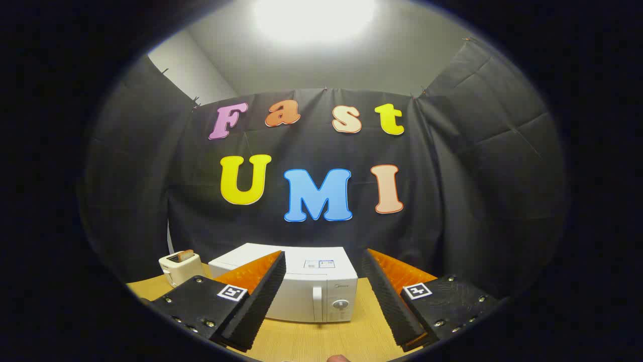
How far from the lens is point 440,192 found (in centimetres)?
73.7

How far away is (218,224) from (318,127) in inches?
34.50

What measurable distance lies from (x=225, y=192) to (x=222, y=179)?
0.306ft

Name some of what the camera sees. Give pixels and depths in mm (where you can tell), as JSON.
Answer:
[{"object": "wooden table", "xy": [321, 337]}, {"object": "vertical handle", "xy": [317, 303], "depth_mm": 298}, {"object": "white toaster", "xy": [180, 268]}, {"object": "round knob", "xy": [340, 304], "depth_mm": 313}, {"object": "white microwave", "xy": [306, 286], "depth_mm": 322}]

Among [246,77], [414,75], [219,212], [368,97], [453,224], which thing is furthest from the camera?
[246,77]

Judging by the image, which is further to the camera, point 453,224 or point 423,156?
point 423,156

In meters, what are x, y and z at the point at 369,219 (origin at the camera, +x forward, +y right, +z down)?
(0.818, 0.228, 0.190)

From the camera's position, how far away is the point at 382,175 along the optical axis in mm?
857

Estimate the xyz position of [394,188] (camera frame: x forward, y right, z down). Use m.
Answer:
(0.843, 0.373, 0.005)

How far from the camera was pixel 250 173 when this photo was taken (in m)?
0.853

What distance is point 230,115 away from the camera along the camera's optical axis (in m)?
0.942

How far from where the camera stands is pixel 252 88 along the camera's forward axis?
2.150 meters

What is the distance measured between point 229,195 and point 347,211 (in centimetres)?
66.3

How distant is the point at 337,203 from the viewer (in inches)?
32.77

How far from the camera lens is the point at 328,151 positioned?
0.891m

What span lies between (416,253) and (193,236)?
4.329 ft

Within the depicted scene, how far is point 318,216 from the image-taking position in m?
0.818

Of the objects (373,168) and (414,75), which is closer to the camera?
(373,168)
